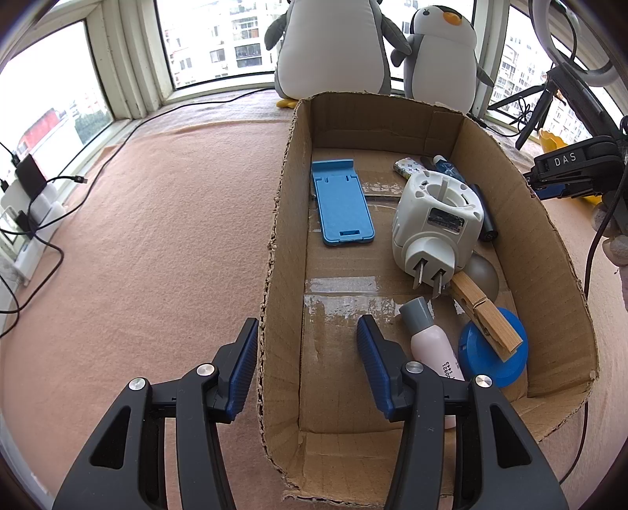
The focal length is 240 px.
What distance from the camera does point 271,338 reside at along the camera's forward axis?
0.076 metres

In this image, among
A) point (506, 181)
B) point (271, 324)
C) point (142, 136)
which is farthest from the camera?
point (142, 136)

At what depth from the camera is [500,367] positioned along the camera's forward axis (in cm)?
9.1

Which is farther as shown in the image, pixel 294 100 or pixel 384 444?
pixel 294 100

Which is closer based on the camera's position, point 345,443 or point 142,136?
point 345,443

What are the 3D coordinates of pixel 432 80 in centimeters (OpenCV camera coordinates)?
(19.0, -27.8, 25.6)

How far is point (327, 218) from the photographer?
0.166m

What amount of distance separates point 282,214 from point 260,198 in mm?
101

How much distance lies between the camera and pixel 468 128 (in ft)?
0.569

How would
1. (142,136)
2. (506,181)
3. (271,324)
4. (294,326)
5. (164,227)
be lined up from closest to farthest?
(271,324) → (294,326) → (506,181) → (164,227) → (142,136)

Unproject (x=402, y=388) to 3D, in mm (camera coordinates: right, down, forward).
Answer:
(32, 43, 69)

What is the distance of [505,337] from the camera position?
8.8 cm

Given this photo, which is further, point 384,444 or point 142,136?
point 142,136

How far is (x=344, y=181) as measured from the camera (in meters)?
0.184

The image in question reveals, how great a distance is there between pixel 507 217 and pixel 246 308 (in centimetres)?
20.5

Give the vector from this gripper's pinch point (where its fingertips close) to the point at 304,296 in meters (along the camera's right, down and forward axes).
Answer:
(-0.002, -0.014, 0.010)

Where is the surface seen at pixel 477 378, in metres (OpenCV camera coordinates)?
(0.059, 0.042, 0.062)

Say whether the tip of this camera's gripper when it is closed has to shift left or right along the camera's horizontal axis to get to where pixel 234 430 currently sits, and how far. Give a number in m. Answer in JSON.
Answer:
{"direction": "left", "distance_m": 0.040}

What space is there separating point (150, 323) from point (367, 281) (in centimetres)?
14.8

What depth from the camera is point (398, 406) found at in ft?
0.205

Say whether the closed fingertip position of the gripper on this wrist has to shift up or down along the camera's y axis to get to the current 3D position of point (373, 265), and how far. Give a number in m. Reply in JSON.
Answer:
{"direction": "up", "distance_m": 0.032}

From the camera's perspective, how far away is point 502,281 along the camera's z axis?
14.0 cm

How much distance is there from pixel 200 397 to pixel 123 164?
0.365 metres

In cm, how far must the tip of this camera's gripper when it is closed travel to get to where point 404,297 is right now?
6.0

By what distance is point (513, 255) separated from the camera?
0.438ft

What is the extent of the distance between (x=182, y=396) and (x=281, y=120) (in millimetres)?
317
